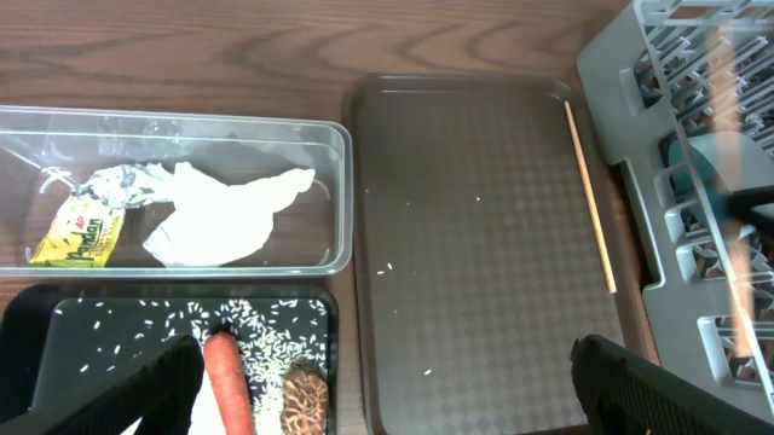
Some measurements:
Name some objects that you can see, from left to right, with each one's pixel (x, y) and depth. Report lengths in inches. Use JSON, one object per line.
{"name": "clear plastic bin", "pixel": [44, 151], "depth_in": 14.0}
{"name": "black tray", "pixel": [56, 341], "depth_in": 13.7}
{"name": "yellow snack wrapper", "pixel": [84, 232], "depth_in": 13.1}
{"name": "white crumpled tissue", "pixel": [213, 222], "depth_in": 14.9}
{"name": "orange sausage", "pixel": [224, 367], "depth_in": 13.2}
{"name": "black tray", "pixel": [479, 272], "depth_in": 16.6}
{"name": "gray dish rack", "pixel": [664, 76], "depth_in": 16.0}

